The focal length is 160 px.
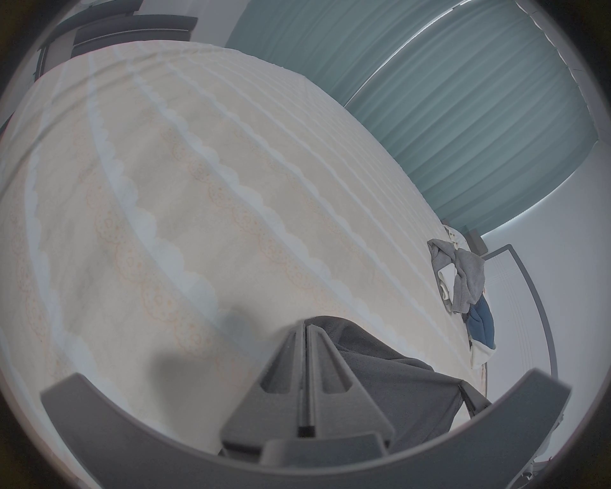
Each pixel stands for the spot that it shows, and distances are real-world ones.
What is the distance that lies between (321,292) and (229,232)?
84 millimetres

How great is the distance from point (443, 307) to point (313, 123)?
1.681ft

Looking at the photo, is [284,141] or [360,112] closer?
[284,141]

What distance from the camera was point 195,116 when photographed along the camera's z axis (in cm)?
13.4

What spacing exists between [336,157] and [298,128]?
86mm

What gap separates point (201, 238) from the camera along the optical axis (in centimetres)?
9.6

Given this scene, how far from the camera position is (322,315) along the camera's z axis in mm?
122

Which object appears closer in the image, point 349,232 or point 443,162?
point 349,232

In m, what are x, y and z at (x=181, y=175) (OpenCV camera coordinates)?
(-0.094, -0.053, 0.103)

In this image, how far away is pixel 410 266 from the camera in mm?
262

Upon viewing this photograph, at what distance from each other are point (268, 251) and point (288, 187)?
0.261 feet

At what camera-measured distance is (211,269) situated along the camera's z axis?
0.09 m

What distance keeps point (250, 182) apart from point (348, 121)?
743mm

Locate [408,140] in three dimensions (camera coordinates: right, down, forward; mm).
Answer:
(825, -828, 1045)

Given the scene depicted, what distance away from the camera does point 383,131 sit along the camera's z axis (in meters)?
1.09

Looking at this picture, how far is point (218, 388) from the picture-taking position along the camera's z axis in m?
0.06

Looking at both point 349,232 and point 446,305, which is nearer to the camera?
point 349,232

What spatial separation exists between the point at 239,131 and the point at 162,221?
14.1cm

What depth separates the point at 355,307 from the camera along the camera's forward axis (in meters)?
0.14

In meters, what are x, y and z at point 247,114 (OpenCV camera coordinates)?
(-0.080, -0.183, 0.188)

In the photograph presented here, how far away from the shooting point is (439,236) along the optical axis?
0.66m

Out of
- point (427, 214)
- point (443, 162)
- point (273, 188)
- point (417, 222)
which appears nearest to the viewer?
point (273, 188)

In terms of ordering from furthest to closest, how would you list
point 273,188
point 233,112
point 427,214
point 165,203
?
point 427,214, point 233,112, point 273,188, point 165,203
